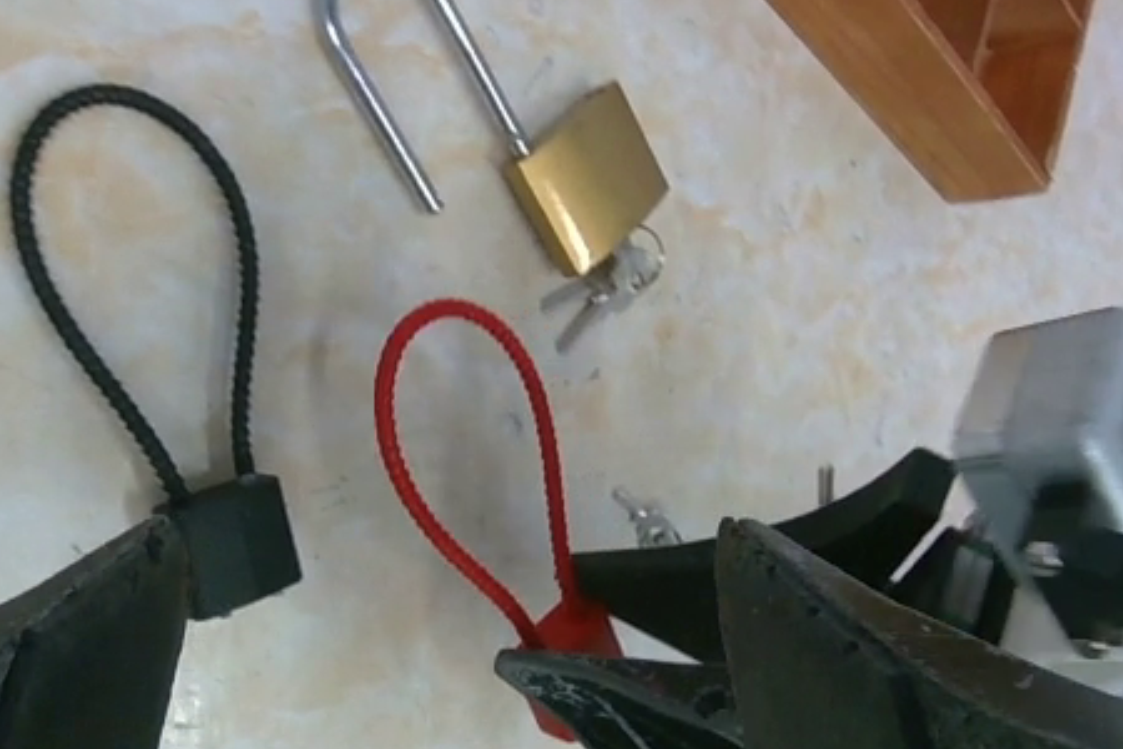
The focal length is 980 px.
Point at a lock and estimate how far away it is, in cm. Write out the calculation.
Pixel: (238, 533)
Opposite edges: (216, 485), (251, 603)
Size in pixels = √((251 − 216)² + (603 − 485)²) = 123 px
Real size ≈ 3.3 cm
Distance = focal length × real size ÷ size in pixels = 980 × 3.3 ÷ 123 = 26.3 cm
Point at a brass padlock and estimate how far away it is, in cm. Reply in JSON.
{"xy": [587, 183], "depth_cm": 32.8}
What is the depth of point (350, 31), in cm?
29.0
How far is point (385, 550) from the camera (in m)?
0.308
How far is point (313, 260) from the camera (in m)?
0.287
